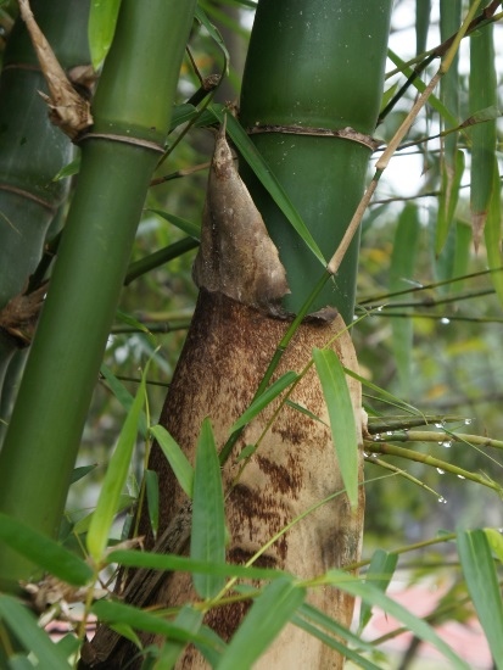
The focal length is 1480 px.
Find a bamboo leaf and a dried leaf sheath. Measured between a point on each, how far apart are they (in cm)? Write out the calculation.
Bamboo leaf: at (481, 130), depth ≈ 113.2 cm
Dried leaf sheath: at (238, 241), depth ≈ 100.7 cm
Gap across the image ≈ 20.7 cm
Depth gap = 113.2 − 100.7 = 12.5 cm
Straight-line distance = √(gap across the image² + depth gap²) = √(20.7² + 12.5²) = 24.2 cm
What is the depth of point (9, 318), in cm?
116.4
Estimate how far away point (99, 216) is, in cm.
90.9
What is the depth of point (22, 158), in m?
1.21
